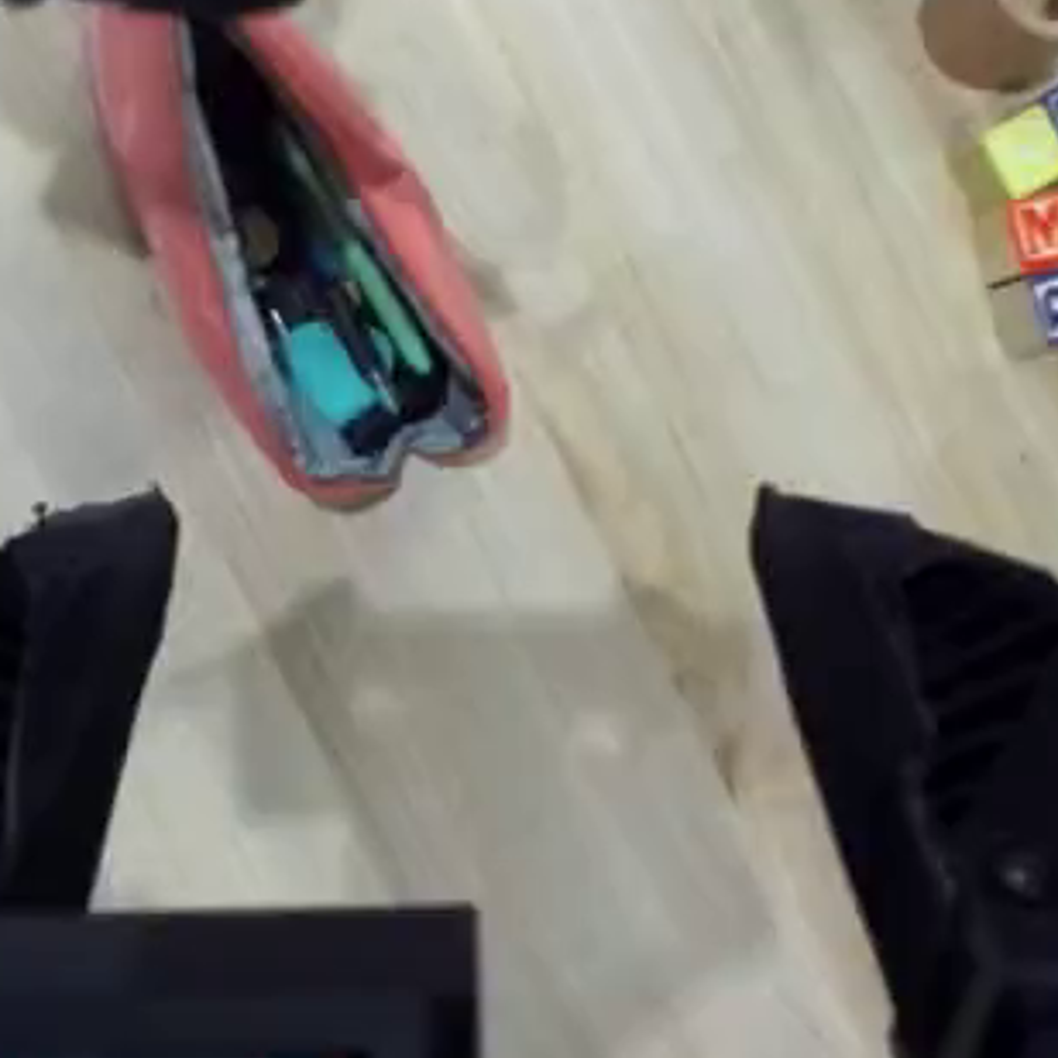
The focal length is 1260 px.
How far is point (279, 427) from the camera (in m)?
0.42
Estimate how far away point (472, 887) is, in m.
0.49
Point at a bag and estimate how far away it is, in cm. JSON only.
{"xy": [300, 249], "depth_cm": 46.7}
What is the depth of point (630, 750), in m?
0.50
